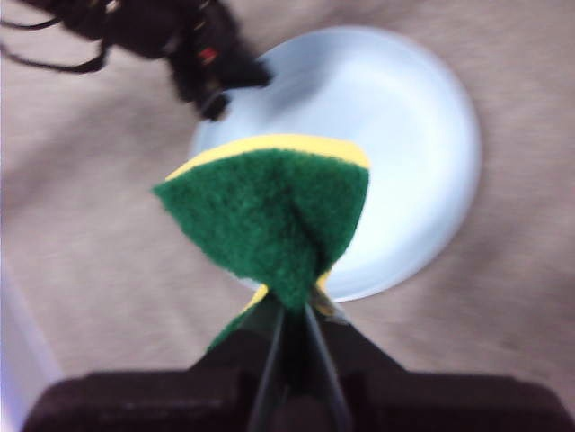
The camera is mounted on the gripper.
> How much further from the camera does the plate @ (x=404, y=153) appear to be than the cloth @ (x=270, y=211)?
roughly 20.1 centimeters
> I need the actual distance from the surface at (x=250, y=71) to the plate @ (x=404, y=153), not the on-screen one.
roughly 12.9 centimeters
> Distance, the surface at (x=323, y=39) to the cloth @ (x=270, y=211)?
roughly 28.4 centimeters
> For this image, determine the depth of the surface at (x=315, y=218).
roughly 10.9 centimeters
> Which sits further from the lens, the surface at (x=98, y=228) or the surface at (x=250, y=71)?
the surface at (x=98, y=228)
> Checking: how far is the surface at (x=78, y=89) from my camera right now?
roughly 40.7 centimeters
